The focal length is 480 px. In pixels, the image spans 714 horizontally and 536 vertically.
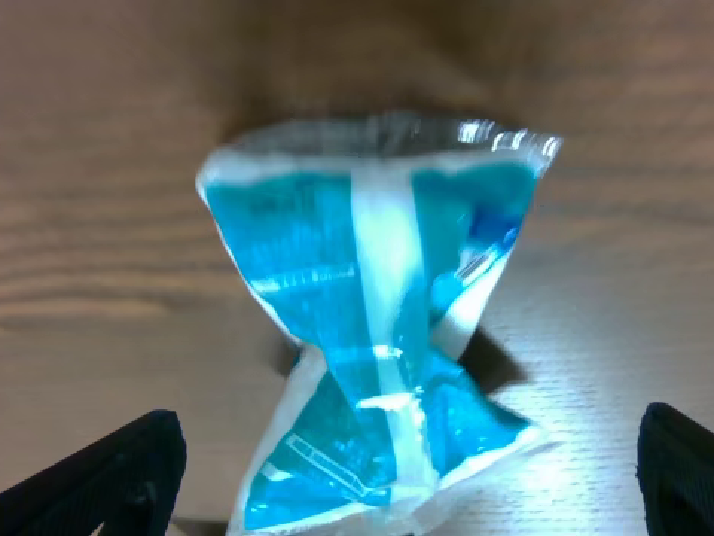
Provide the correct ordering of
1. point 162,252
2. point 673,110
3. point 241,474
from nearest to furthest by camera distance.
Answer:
1. point 673,110
2. point 162,252
3. point 241,474

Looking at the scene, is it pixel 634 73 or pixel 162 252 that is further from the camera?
pixel 162 252

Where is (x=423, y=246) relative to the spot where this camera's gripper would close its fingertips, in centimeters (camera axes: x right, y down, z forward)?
(1.4, -4.0, 4.5)

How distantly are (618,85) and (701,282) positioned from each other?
0.268 ft

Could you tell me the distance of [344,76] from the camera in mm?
174

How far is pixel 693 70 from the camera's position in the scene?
0.16 meters

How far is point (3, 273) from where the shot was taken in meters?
0.22

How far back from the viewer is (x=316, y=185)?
151 millimetres

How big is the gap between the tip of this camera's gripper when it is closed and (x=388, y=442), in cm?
5.7

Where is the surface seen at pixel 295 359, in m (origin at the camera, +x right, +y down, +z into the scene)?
(-0.026, 0.039, 0.210)

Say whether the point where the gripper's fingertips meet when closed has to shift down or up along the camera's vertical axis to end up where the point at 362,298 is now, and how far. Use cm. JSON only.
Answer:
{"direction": "up", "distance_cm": 2.5}

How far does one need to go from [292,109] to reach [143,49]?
0.06 meters

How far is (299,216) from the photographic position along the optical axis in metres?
0.15

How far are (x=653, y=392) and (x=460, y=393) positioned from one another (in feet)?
0.31

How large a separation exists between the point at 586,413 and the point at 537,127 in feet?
0.39

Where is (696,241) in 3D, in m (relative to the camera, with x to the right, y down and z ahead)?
(0.128, -0.010, 0.172)

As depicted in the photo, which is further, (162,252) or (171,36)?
(162,252)

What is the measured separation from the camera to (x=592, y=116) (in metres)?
0.17

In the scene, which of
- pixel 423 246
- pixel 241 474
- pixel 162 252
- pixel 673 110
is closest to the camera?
pixel 423 246

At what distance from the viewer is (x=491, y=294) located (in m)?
0.19

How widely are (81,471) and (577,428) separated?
7.44 inches

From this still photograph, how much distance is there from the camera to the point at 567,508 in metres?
0.21

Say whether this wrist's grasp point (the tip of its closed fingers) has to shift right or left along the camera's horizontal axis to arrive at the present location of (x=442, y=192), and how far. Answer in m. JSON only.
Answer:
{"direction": "right", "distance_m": 0.021}

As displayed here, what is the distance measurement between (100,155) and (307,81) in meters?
0.09

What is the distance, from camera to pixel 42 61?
188 millimetres

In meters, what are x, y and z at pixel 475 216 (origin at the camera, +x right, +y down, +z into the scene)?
(0.035, -0.015, 0.143)

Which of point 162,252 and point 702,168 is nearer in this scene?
point 702,168
